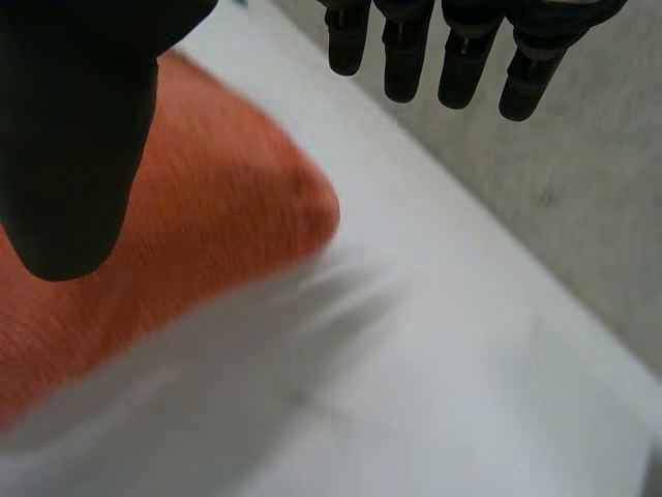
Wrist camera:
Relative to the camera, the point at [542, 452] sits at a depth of 0.278 m.
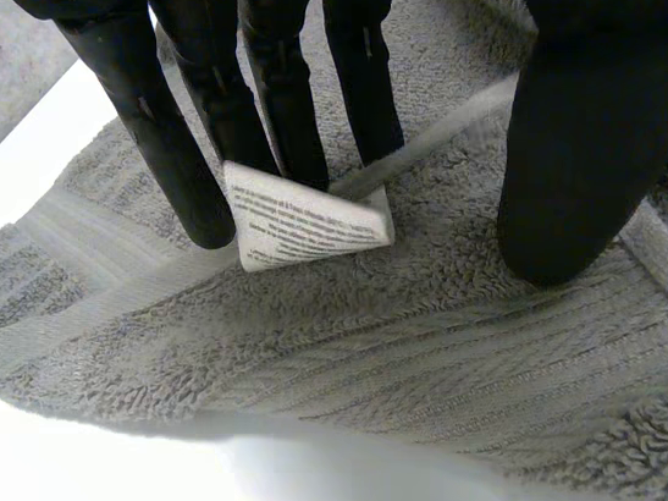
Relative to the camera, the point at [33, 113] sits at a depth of 0.594 m.
